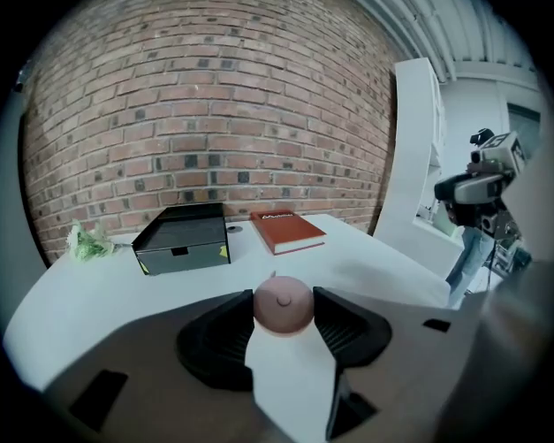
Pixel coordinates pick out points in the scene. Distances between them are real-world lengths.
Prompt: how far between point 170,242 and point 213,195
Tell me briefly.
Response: Straight-line distance, point 170,242 to point 213,195: 251mm.

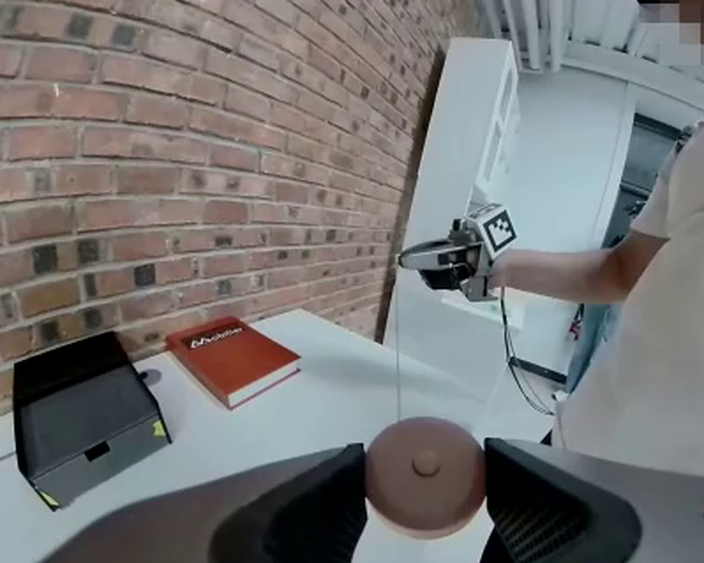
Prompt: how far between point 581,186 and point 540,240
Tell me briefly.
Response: Straight-line distance, point 581,186 to point 540,240: 570mm.

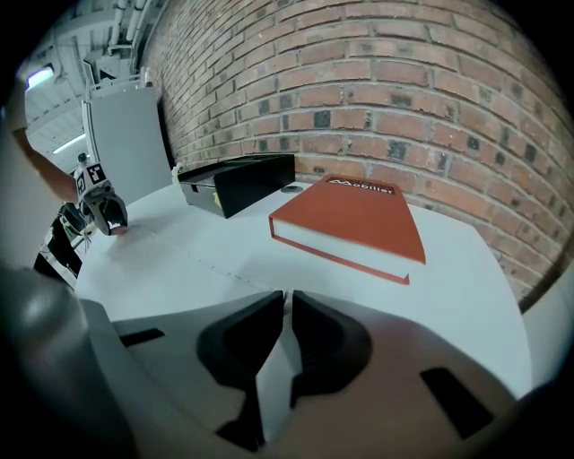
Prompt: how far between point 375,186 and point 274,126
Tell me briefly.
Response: Straight-line distance, point 375,186 to point 274,126: 319mm.

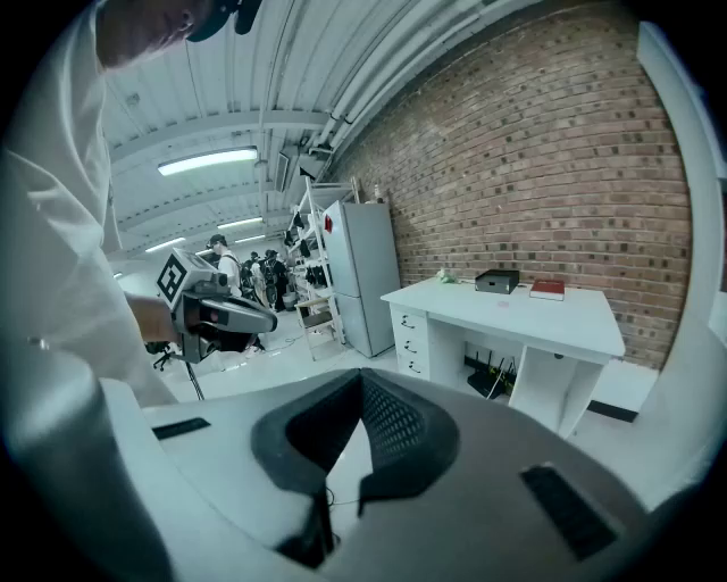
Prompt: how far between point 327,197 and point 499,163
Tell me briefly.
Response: Straight-line distance, point 327,197 to point 499,163: 1882mm.

